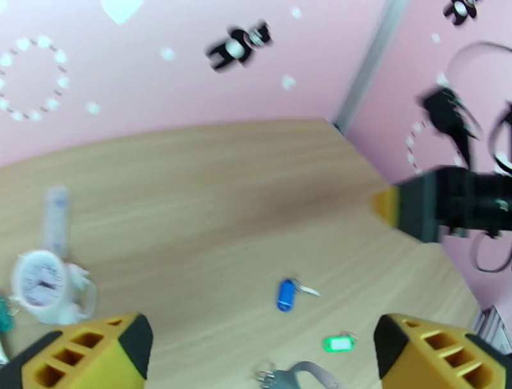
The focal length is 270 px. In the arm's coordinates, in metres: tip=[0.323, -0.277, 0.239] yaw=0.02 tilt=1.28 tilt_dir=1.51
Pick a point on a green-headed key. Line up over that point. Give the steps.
Green-headed key: at (338, 344)
Going straight down, the gripper lands at: (210, 382)
Error right in the picture ≈ 0.165 m
Error up in the picture ≈ 0.056 m
Picture right, in the arm's axes = (cos(yaw), sin(yaw)) = (cos(0.02), sin(0.02)) = (1.000, 0.020)
Picture up, in the arm's axes = (-sin(yaw), cos(yaw)) = (-0.020, 1.000)
Move = error right × picture right + error up × picture up = 0.165 × (1.000, 0.020) + 0.056 × (-0.020, 1.000) = (0.164, 0.059) m
Target = tip + move = (0.323, -0.277) + (0.164, 0.059) = (0.487, -0.218) m
Length of the move = √(0.164² + 0.059²) = 0.174 m
Lined up already (within 0.02 m)? 0.174 ≥ 0.02, so no
